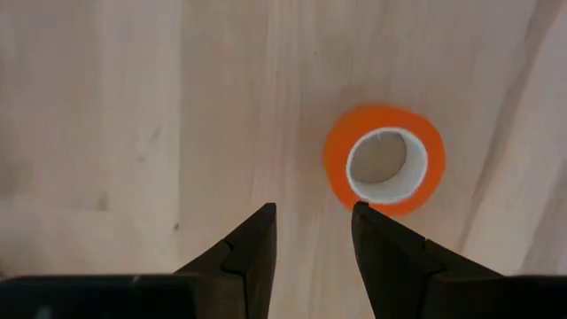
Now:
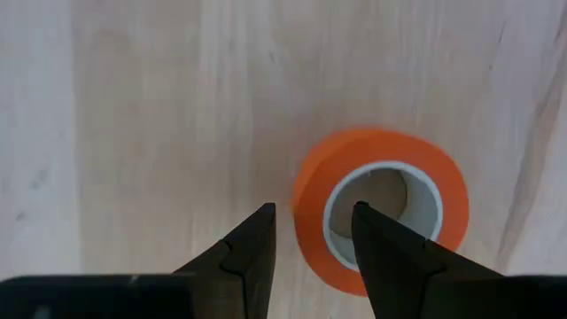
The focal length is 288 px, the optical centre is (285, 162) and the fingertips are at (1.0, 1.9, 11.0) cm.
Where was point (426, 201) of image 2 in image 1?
[418, 155]
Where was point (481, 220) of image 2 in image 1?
[458, 167]
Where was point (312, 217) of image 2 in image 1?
[338, 168]
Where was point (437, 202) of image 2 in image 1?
[424, 156]
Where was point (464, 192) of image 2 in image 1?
[442, 150]
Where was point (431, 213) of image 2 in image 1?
[421, 165]
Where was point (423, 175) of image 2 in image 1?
[415, 138]
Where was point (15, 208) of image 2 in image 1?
[137, 154]
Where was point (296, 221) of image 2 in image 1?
[327, 170]
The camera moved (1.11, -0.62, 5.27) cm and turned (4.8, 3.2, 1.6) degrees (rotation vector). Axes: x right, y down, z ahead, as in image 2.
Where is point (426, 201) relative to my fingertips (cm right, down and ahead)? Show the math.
Match in image 1: (418, 155)
Lens distortion: small
Without the rotation = (418, 155) rotated by (-4.8, -3.2, -1.6) degrees = (399, 176)
Parallax in x = 399 − 426 = -27 px
Pixels from centre = 399 − 285 = 114 px
Depth = (focal length × move right − pixels from centre × move ahead) ÷ parallax = (288 × 1.11 − 114 × 5.27) ÷ (-27) = (319.68 − 600.78) ÷ (-27) = -281.1 ÷ (-27) = 10.4 cm
Right of the camera = (x − centre x) × depth ÷ focal length = (426 − 285) × 10.4 ÷ 288 = 5.1 cm
Down from the camera = (y − centre y) × depth ÷ focal length = (201 − 162) × 10.4 ÷ 288 = 1.4 cm
Offset = (right, down, depth) − fingertips = (5.1, 1.4, 10.4) − (1.0, 1.9, 11.0) = (4.1, -0.5, -0.6) cm
Between the fingers? maybe
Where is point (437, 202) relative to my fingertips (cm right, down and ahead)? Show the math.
Match in image 1: (424, 156)
Lens distortion: small
Without the rotation = (424, 156) rotated by (-4.8, -3.2, -1.6) degrees = (405, 176)
Parallax in x = 405 − 437 = -32 px
Pixels from centre = 405 − 285 = 120 px
Depth = (focal length × move right − pixels from centre × move ahead) ÷ parallax = (288 × 1.11 − 120 × 5.27) ÷ (-32) = (319.68 − 632.4) ÷ (-32) = -312.72 ÷ (-32) = 9.8 cm
Right of the camera = (x − centre x) × depth ÷ focal length = (437 − 285) × 9.8 ÷ 288 = 5.2 cm
Down from the camera = (y − centre y) × depth ÷ focal length = (202 − 162) × 9.8 ÷ 288 = 1.4 cm
Offset = (right, down, depth) − fingertips = (5.2, 1.4, 9.8) − (1.0, 1.9, 11.0) = (4.2, -0.5, -1.2) cm
Between the fingers? maybe
